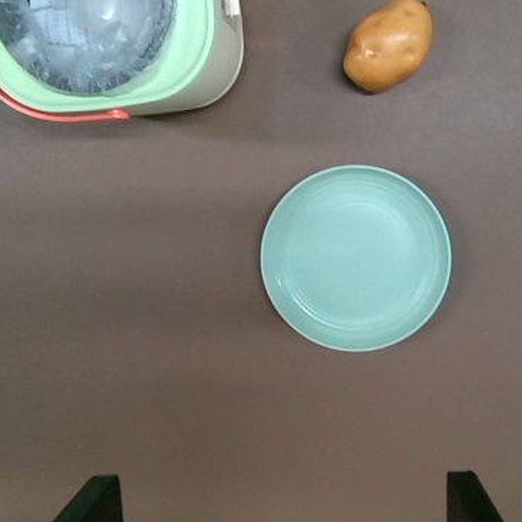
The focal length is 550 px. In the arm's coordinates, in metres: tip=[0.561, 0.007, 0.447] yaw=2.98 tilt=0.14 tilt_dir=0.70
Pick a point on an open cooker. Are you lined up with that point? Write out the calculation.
Open cooker: at (90, 19)
Spot straight below the gripper: (354, 231)
Error right in the picture ≈ -0.178 m
Error up in the picture ≈ 0.181 m
Picture right, in the arm's axes = (cos(yaw), sin(yaw)) = (cos(2.98), sin(2.98)) = (-0.987, 0.161)
Picture up, in the arm's axes = (-sin(yaw), cos(yaw)) = (-0.161, -0.987)
Move = error right * picture right + error up * picture up = -0.178 * (-0.987, 0.161) + 0.181 * (-0.161, -0.987) = (0.147, -0.207) m
New position = tip + move = (0.561, 0.007) + (0.147, -0.207) = (0.708, -0.200) m
Length of the move = sqrt(0.147^2 + (-0.207)^2) = 0.254 m
Lined up (within 0.02 m)? 0.254 >= 0.02, so no
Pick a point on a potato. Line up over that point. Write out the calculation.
Potato: at (387, 43)
Spot straight below the gripper: (354, 231)
Error right in the picture ≈ 0.033 m
Error up in the picture ≈ 0.179 m
Picture right, in the arm's axes = (cos(yaw), sin(yaw)) = (cos(2.98), sin(2.98)) = (-0.987, 0.161)
Picture up, in the arm's axes = (-sin(yaw), cos(yaw)) = (-0.161, -0.987)
Move = error right * picture right + error up * picture up = 0.033 * (-0.987, 0.161) + 0.179 * (-0.161, -0.987) = (-0.061, -0.171) m
New position = tip + move = (0.561, 0.007) + (-0.061, -0.171) = (0.500, -0.164) m
Length of the move = sqrt((-0.061)^2 + (-0.171)^2) = 0.182 m
Already lined up (within 0.02 m)? 0.182 >= 0.02, so no
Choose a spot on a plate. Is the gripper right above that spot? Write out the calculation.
Plate: at (354, 258)
Spot straight below the gripper: (354, 231)
Error right in the picture ≈ 0.000 m
Error up in the picture ≈ -0.029 m
Picture right, in the arm's axes = (cos(yaw), sin(yaw)) = (cos(2.98), sin(2.98)) = (-0.987, 0.161)
Picture up, in the arm's axes = (-sin(yaw), cos(yaw)) = (-0.161, -0.987)
Move = error right * picture right + error up * picture up = 0.000 * (-0.987, 0.161) + (-0.029) * (-0.161, -0.987) = (0.005, 0.029) m
New position = tip + move = (0.561, 0.007) + (0.005, 0.029) = (0.566, 0.036) m
Length of the move = sqrt(0.005^2 + 0.029^2) = 0.029 m
Lined up (within 0.02 m)? 0.029 >= 0.02, so no
